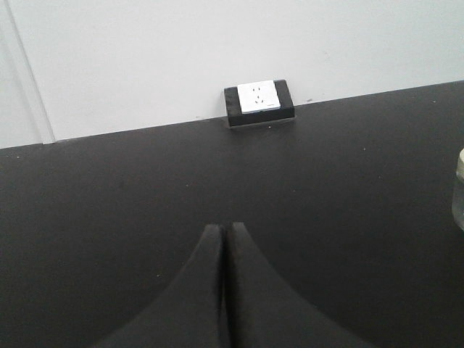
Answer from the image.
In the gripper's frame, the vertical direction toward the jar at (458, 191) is down.
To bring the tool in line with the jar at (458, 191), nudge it right.
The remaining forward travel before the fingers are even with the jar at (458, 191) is 0.236 metres.
